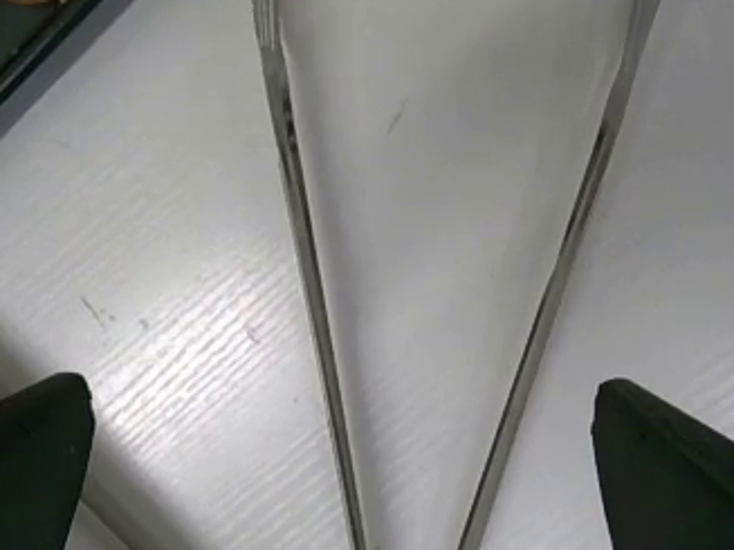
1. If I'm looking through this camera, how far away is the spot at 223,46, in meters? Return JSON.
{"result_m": 0.289}
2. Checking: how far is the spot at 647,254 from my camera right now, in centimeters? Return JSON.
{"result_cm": 28.7}
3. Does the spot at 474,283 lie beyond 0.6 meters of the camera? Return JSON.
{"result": false}
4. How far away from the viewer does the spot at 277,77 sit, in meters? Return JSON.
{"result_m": 0.289}
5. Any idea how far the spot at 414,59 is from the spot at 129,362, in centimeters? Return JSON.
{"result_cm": 14.1}
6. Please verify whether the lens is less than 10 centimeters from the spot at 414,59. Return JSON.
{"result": false}
